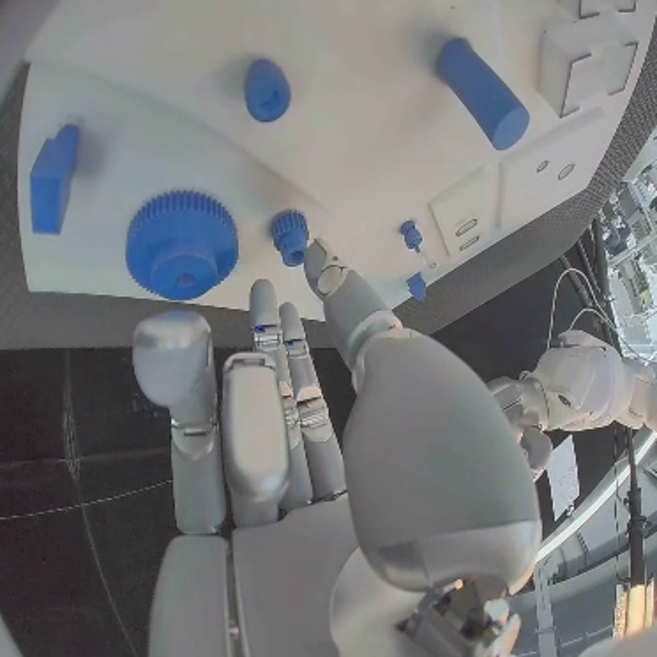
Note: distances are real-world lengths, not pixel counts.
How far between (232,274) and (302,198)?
6.8cm

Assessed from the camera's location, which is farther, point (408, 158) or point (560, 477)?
point (560, 477)

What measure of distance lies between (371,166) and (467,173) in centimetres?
8.5

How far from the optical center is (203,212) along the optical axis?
0.099 m

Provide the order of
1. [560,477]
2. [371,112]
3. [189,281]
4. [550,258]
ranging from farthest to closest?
[560,477] > [550,258] > [189,281] > [371,112]

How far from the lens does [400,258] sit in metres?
0.231

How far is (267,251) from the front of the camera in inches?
6.16

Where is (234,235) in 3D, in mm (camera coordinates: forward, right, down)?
(119, -50, -40)

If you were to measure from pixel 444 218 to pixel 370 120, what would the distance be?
0.378ft

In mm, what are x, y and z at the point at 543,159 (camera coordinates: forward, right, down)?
(128, 170, -119)

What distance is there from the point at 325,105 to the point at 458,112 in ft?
0.247

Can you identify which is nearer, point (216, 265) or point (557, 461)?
point (216, 265)

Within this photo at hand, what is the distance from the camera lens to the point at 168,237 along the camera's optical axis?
97 mm

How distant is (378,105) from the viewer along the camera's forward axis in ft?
0.274

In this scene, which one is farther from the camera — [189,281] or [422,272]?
[422,272]

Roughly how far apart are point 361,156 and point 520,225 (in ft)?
0.869

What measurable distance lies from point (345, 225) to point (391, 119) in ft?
0.242

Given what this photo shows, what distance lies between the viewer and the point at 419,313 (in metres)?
0.442

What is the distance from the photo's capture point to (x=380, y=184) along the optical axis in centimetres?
13.5

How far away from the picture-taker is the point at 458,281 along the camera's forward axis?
35.9 cm

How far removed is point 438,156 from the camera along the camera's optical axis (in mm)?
125

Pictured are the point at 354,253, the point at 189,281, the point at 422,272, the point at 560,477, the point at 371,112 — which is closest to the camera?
the point at 371,112

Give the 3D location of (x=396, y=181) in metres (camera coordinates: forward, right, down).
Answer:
(0.136, 0.041, -0.075)
